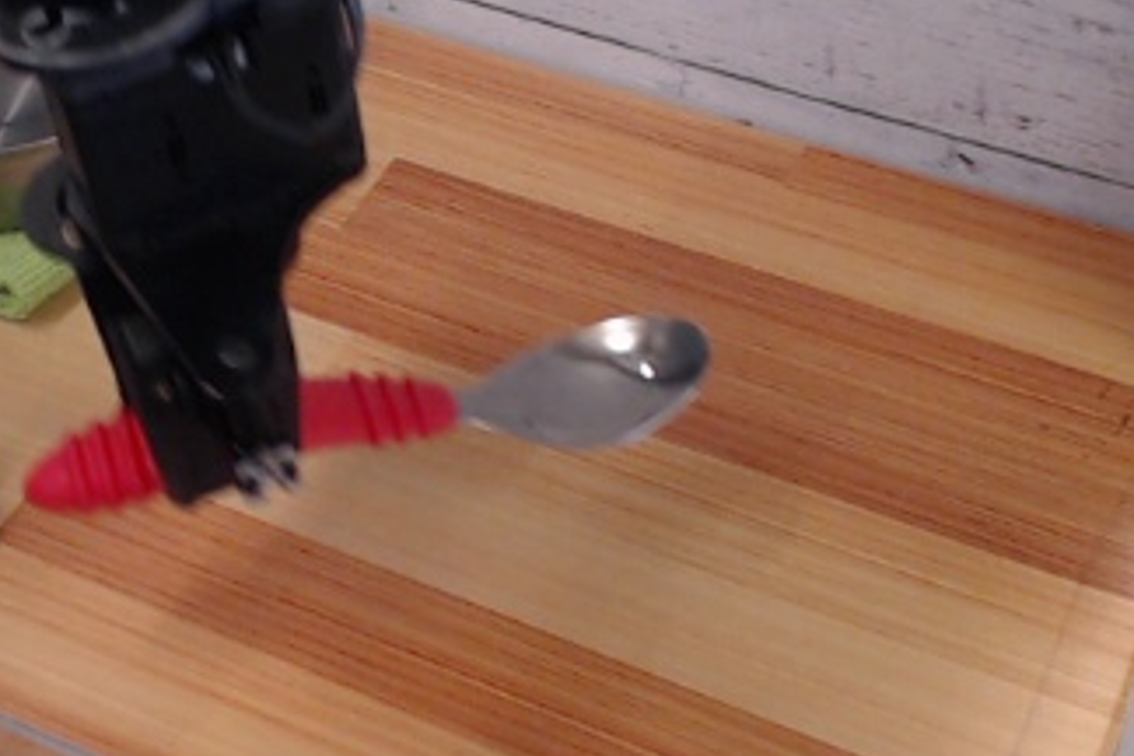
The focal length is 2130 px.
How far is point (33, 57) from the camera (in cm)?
31.3
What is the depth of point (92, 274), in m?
0.387
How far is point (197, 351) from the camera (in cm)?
33.1
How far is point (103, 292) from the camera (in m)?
0.391
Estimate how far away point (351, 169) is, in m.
0.353
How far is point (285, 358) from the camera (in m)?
0.359
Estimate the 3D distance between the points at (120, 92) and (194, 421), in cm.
6.4
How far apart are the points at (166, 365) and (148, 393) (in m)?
0.007
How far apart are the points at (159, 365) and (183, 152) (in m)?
0.036
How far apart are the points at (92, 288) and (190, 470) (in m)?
0.041
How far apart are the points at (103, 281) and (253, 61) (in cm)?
7.4
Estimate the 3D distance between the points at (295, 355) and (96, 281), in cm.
4.9
